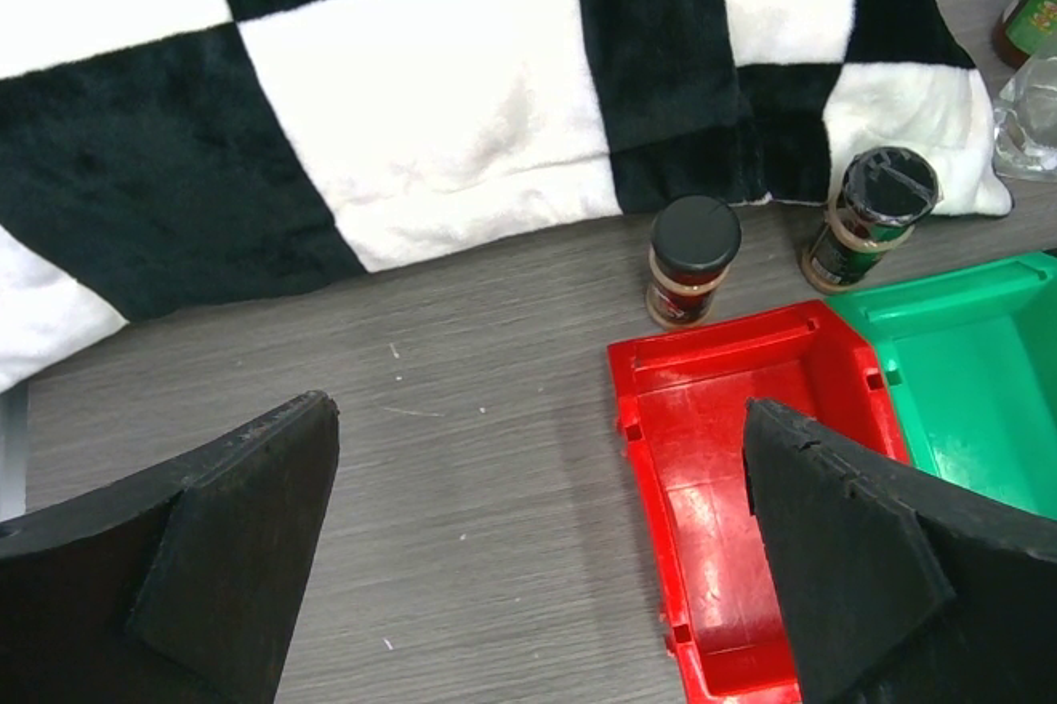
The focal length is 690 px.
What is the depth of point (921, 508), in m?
0.083
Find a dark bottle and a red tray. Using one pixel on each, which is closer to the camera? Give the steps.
Dark bottle: at (694, 232), depth ~ 31.7 cm
Red tray: at (783, 356), depth ~ 38.1 cm
Comparison: 31.7 < 38.1
Closer to the camera: dark bottle
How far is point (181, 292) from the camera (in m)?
0.382
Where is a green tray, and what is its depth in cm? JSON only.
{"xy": [1043, 412], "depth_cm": 37.4}
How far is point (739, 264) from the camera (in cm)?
41.9
